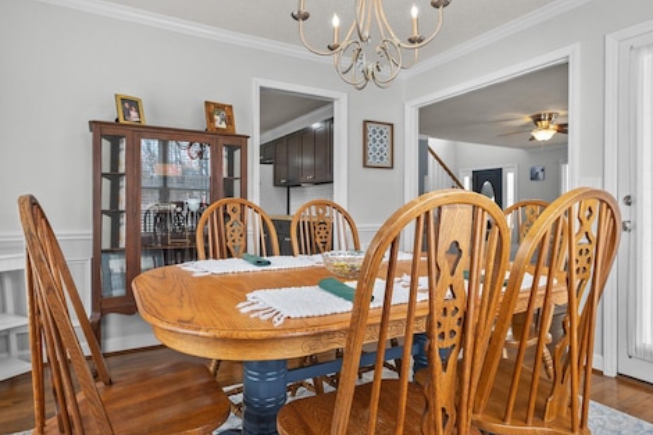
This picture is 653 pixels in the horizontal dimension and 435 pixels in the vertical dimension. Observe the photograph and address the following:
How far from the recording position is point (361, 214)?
13.5 ft

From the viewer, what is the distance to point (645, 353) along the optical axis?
99.0 inches

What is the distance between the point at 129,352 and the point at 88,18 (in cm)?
230

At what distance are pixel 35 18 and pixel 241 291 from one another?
2.57 m

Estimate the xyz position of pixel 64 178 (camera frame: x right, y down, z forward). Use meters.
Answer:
(-1.73, -0.26, 2.87)

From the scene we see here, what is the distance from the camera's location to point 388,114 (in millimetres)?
4216

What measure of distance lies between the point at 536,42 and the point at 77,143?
3248 mm

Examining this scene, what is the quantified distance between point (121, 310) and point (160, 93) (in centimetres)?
155

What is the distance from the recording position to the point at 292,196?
710 cm

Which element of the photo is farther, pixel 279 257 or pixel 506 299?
pixel 279 257

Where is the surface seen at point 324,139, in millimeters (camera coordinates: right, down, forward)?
(-27, -920, 5121)

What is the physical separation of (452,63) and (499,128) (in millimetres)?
3690

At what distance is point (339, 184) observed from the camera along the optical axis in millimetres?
4063

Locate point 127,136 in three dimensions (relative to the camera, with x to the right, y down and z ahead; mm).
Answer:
(-1274, -517, 2769)

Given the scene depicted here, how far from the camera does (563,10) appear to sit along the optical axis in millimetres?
2870

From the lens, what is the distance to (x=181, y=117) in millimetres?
3245

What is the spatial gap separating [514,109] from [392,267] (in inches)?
226

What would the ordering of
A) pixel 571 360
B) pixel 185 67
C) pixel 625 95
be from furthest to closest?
pixel 185 67 → pixel 625 95 → pixel 571 360

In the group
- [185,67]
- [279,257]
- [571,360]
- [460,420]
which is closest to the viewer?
[460,420]

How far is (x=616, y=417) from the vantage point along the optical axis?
2082 millimetres

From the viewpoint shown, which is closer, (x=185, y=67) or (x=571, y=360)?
(x=571, y=360)

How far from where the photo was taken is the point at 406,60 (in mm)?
4018

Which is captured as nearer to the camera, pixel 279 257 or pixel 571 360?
pixel 571 360
